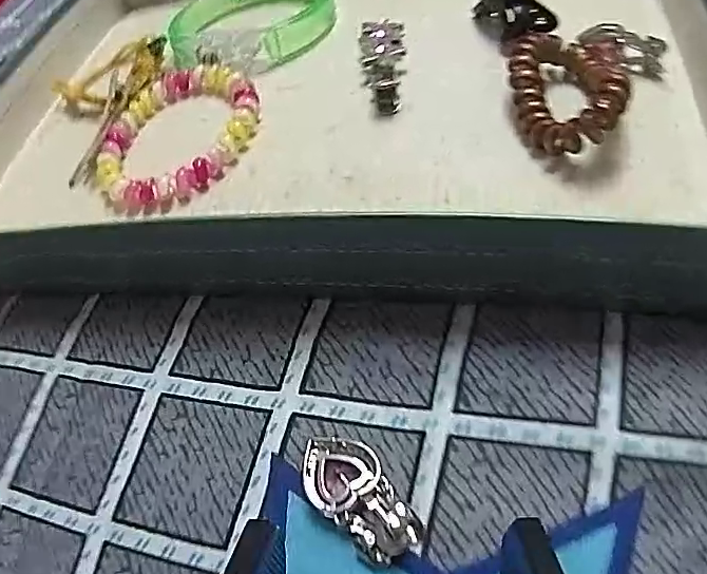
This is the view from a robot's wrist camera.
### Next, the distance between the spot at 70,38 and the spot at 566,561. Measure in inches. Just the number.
12.6

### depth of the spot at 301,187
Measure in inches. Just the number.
8.1

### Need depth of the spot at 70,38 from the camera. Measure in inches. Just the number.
11.7

